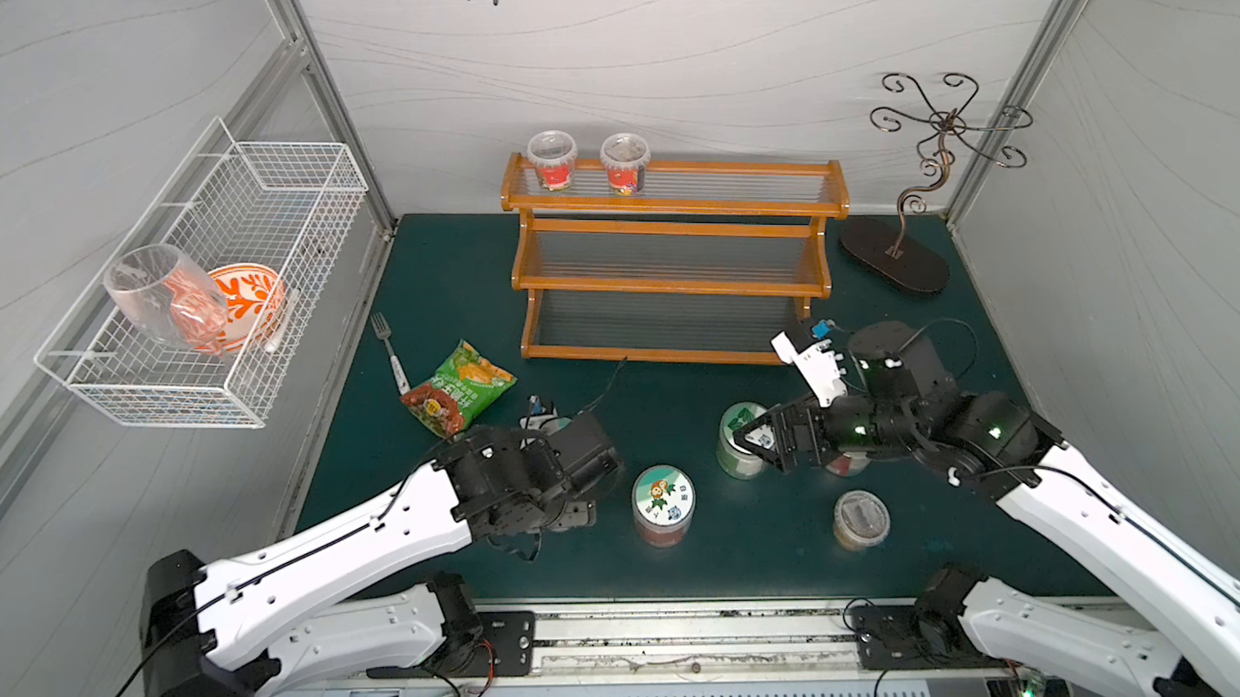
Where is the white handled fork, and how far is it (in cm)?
(382, 328), 106.4 cm
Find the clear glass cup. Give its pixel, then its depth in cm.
(153, 284), 48.3 cm
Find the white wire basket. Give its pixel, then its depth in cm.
(202, 314), 56.4 cm
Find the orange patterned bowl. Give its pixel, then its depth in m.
(254, 296), 0.690 m
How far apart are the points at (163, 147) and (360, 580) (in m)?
0.572
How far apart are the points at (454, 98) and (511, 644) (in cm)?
86.2
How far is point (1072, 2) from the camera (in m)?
0.912
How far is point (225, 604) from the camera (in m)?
0.410
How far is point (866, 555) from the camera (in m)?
0.821
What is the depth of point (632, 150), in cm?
84.5
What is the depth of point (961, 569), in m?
0.686
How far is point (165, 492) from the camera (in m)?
0.689
